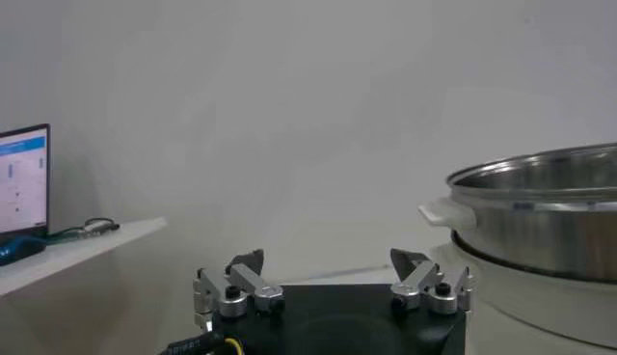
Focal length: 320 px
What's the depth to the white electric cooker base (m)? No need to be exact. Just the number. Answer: 0.30
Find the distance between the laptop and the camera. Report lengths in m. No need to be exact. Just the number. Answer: 0.70
